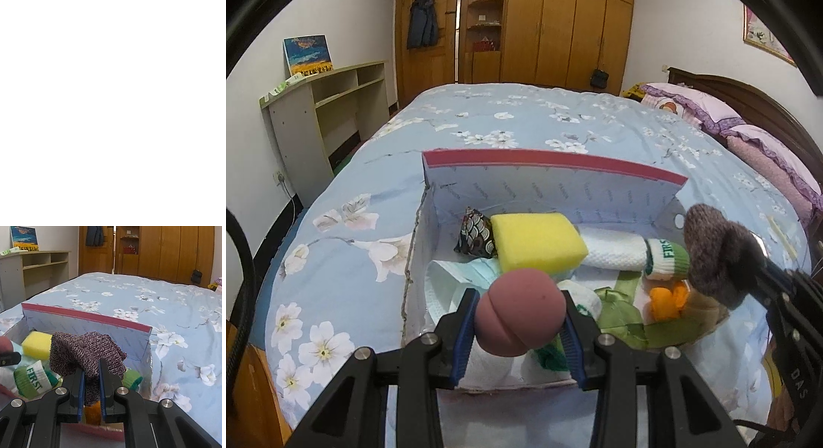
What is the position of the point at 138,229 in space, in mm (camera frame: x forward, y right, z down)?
(2469, 674, -2293)

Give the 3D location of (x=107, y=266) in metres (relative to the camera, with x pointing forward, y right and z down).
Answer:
(3.044, -0.045, -1.601)

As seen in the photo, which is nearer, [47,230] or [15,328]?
[15,328]

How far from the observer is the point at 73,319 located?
0.867 feet

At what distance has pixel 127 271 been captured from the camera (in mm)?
2826

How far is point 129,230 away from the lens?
2559 mm

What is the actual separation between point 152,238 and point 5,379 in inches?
117.08

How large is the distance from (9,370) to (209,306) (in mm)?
965

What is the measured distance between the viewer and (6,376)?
0.191 metres

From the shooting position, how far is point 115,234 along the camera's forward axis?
8.706ft

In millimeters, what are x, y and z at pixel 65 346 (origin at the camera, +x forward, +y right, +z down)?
(119, -38, 8)

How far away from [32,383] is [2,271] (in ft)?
5.029

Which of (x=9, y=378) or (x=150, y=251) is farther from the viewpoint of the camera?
(x=150, y=251)

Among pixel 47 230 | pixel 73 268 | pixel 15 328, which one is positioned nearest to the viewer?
pixel 15 328

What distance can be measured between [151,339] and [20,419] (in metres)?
0.324

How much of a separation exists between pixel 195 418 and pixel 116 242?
3401 millimetres

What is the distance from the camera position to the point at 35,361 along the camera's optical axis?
0.224 m

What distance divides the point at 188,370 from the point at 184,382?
0.125ft

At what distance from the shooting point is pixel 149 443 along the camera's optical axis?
4.4 cm

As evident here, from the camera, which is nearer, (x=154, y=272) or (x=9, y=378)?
(x=9, y=378)

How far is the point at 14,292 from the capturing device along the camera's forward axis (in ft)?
3.898

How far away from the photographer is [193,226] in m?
1.857

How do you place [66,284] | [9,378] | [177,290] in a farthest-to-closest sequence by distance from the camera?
[177,290] > [66,284] > [9,378]
